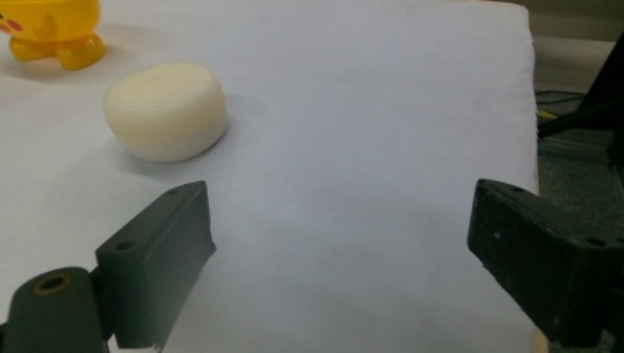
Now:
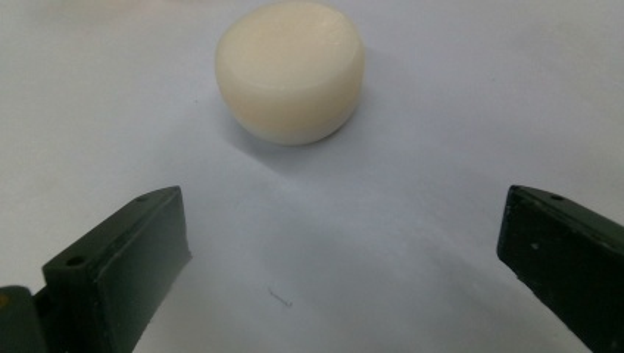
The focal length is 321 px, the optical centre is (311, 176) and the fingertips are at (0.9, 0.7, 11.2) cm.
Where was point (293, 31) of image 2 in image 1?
[163, 77]
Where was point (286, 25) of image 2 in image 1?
[157, 74]
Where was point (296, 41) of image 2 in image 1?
[165, 82]
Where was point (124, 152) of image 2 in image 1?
[18, 195]
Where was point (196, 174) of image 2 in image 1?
[90, 198]
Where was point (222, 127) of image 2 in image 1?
[117, 162]
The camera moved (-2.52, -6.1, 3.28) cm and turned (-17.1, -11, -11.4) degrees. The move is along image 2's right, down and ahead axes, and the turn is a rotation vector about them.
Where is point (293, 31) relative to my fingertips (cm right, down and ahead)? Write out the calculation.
Match in image 1: (163, 77)
Lens distortion: small
With the camera's turn undone = (163, 77) rotated by (17.1, 11, 11.4) degrees = (249, -56)
Shift in y = -56 - 31 = -87 px
Pixels from centre = -56 - 176 = -232 px
Depth = (focal length × move down - pixels from centre × move ahead) / shift = (321 × (-6.1) - (-232) × 3.28) / (-87) = (-1958.1 - (-760.96)) / (-87) = -1197.14 / (-87) = 13.8 cm
Right of the camera = (x - centre x) × depth / focal length = (293 - 311) × 13.8 / 321 = -0.8 cm
Down from the camera = (y - centre y) × depth / focal length = (31 - 176) × 13.8 / 321 = -6.2 cm
Offset = (right, down, depth) - fingertips = (-0.8, -6.2, 13.8) - (0.9, 0.7, 11.2) = (-1.7, -6.9, 2.6) cm
If I closed now, would that point be between the fingertips? no
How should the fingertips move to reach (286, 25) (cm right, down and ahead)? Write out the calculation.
Match in image 1: (157, 74)
Lens distortion: small
With the camera's turn undone = (157, 74) rotated by (17.1, 11, 11.4) degrees = (243, -61)
Shift in y = -61 - 25 = -86 px
Pixels from centre = -61 - 176 = -237 px
Depth = (focal length × move down - pixels from centre × move ahead) / shift = (321 × (-6.1) - (-237) × 3.28) / (-86) = (-1958.1 - (-777.36)) / (-86) = -1180.74 / (-86) = 13.7 cm
Right of the camera = (x - centre x) × depth / focal length = (286 - 311) × 13.7 / 321 = -1.1 cm
Down from the camera = (y - centre y) × depth / focal length = (25 - 176) × 13.7 / 321 = -6.4 cm
Offset = (right, down, depth) - fingertips = (-1.1, -6.4, 13.7) - (0.9, 0.7, 11.2) = (-2.0, -7.1, 2.5) cm
If I closed now, would that point be between the fingertips? no
